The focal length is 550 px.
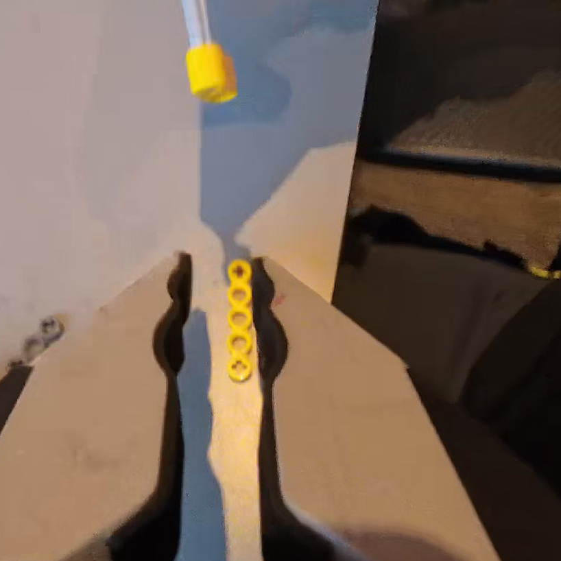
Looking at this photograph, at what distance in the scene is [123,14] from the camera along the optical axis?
22.8 centimetres

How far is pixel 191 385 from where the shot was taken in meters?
0.169

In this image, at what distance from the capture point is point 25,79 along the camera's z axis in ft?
0.701

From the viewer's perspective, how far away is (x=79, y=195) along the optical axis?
194mm

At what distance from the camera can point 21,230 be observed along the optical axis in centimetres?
18.8

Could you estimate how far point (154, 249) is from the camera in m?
0.187

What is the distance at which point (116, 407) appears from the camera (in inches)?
3.26

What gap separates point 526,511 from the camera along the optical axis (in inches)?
2.88

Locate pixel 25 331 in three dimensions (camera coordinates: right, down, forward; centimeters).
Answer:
(-8.6, 1.7, 17.4)

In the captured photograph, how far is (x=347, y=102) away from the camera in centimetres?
21.2
